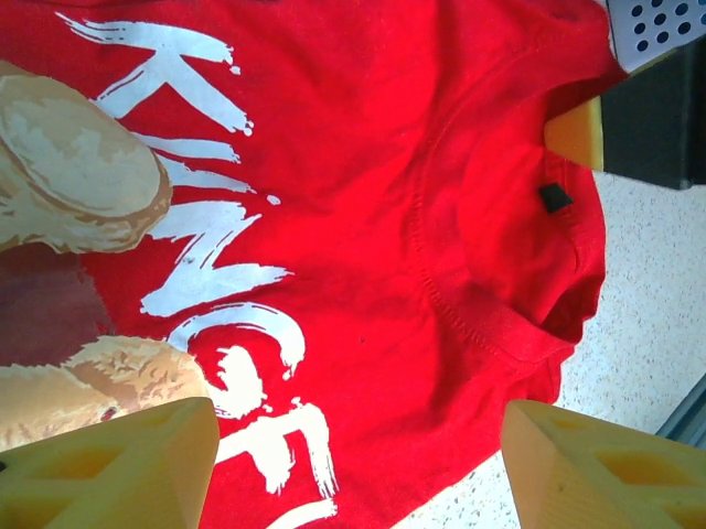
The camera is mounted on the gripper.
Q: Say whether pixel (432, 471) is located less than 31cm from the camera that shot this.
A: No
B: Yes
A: B: Yes
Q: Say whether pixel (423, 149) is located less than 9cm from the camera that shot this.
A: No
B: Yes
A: A: No
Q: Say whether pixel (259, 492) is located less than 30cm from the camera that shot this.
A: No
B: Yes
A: B: Yes
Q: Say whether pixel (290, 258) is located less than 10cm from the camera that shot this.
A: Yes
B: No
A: B: No
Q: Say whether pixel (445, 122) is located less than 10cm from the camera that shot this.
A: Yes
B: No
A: B: No
